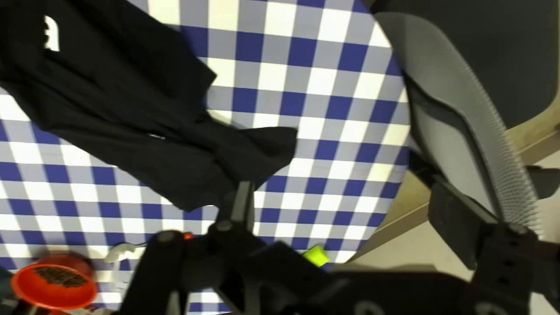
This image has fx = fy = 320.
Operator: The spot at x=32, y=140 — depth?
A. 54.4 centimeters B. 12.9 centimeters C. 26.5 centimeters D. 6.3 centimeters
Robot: A. 54.4 centimeters
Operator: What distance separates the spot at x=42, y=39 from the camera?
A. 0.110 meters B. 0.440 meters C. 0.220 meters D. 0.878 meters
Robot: B. 0.440 meters
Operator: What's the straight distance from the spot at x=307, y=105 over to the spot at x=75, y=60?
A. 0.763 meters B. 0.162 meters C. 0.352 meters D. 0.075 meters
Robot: C. 0.352 meters
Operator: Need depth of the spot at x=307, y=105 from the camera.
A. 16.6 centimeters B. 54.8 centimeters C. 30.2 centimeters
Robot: B. 54.8 centimeters
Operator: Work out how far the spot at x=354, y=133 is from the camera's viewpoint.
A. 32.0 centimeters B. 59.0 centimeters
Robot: B. 59.0 centimeters
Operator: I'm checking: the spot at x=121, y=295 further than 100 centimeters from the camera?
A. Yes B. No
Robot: B. No
